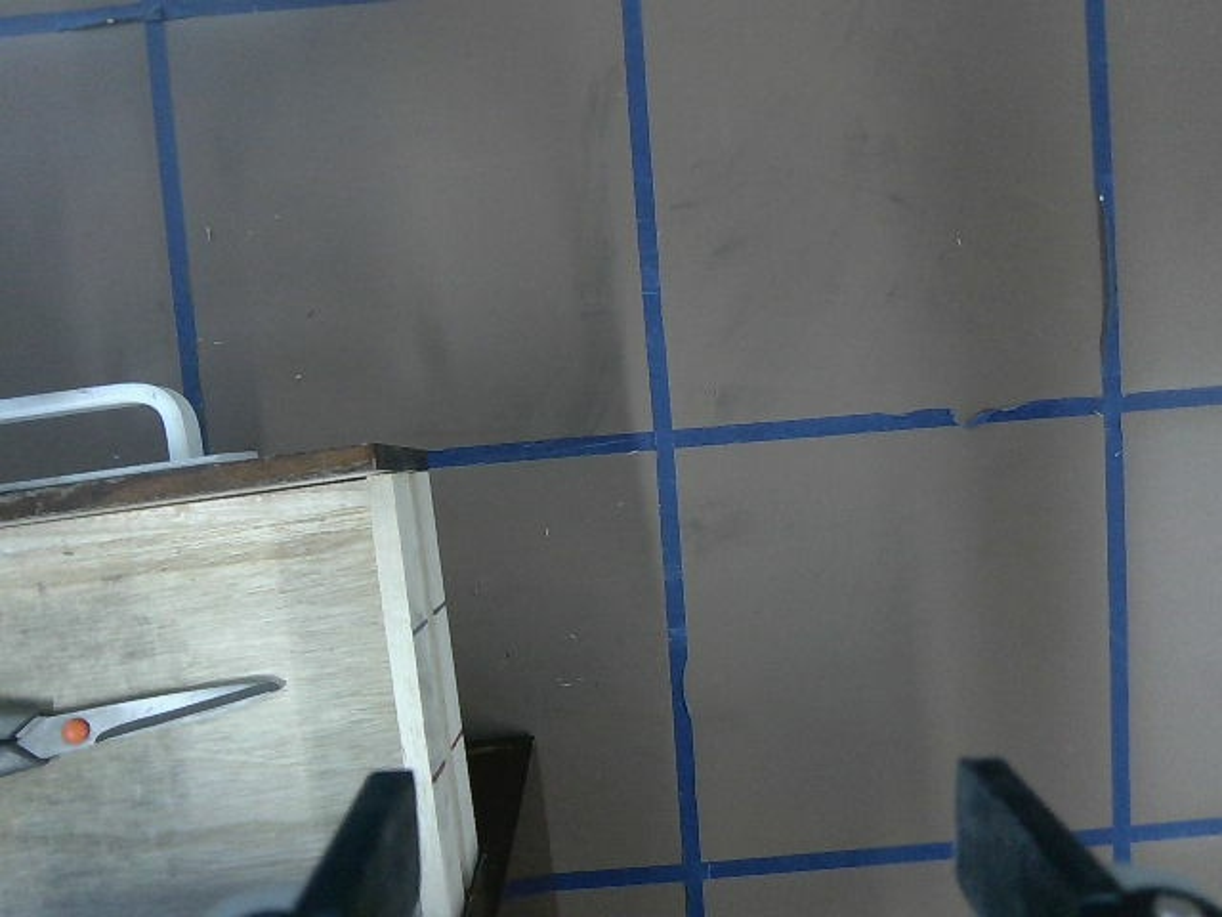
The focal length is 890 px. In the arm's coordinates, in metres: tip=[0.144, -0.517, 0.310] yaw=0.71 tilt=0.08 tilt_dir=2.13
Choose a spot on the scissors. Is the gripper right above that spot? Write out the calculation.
Scissors: at (35, 736)
Where the gripper would land: (636, 556)
Error right in the picture ≈ -0.242 m
Error up in the picture ≈ -0.049 m
Picture right, in the arm's axes = (cos(yaw), sin(yaw)) = (cos(0.71), sin(0.71)) = (0.758, 0.652)
Picture up, in the arm's axes = (-sin(yaw), cos(yaw)) = (-0.652, 0.758)
Move = error right · picture right + error up · picture up = -0.242 · (0.758, 0.652) + (-0.049) · (-0.652, 0.758) = (-0.151, -0.195) m
Target = tip + move = (0.144, -0.517) + (-0.151, -0.195) = (-0.007, -0.712) m
Distance to move = √((-0.151)² + (-0.195)²) = 0.247 m
Lined up (within 0.02 m)? 0.247 ≥ 0.02, so no
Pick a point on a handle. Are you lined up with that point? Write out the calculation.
Handle: at (176, 411)
Where the gripper would land: (636, 556)
Error right in the picture ≈ -0.167 m
Error up in the picture ≈ 0.076 m
Picture right, in the arm's axes = (cos(yaw), sin(yaw)) = (cos(0.71), sin(0.71)) = (0.758, 0.652)
Picture up, in the arm's axes = (-sin(yaw), cos(yaw)) = (-0.652, 0.758)
Move = error right · picture right + error up · picture up = -0.167 · (0.758, 0.652) + 0.076 · (-0.652, 0.758) = (-0.176, -0.051) m
Target = tip + move = (0.144, -0.517) + (-0.176, -0.051) = (-0.032, -0.568) m
Distance to move = √((-0.176)² + (-0.051)²) = 0.183 m
Lined up (within 0.02 m)? 0.183 ≥ 0.02, so no
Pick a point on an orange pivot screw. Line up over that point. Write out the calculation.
Orange pivot screw: at (73, 730)
Where the gripper would land: (636, 556)
Error right in the picture ≈ -0.227 m
Error up in the picture ≈ -0.048 m
Picture right, in the arm's axes = (cos(yaw), sin(yaw)) = (cos(0.71), sin(0.71)) = (0.758, 0.652)
Picture up, in the arm's axes = (-sin(yaw), cos(yaw)) = (-0.652, 0.758)
Move = error right · picture right + error up · picture up = -0.227 · (0.758, 0.652) + (-0.048) · (-0.652, 0.758) = (-0.141, -0.184) m
Target = tip + move = (0.144, -0.517) + (-0.141, -0.184) = (0.003, -0.701) m
Distance to move = √((-0.141)² + (-0.184)²) = 0.232 m
Lined up already (within 0.02 m)? 0.232 ≥ 0.02, so no
